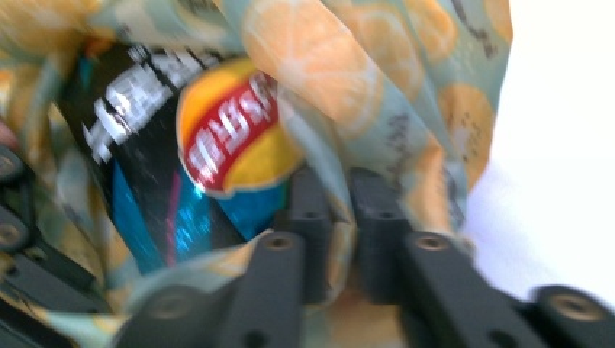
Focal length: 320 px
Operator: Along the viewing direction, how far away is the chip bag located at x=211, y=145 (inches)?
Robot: 4.2 in
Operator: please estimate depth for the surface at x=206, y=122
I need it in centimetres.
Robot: 10.8 cm
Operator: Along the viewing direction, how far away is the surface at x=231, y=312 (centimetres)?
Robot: 5.1 cm
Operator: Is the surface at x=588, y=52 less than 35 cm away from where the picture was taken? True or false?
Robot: true
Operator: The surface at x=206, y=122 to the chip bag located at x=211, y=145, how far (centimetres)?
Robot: 0.8 cm
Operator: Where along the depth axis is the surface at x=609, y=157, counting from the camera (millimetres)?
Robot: 172 mm
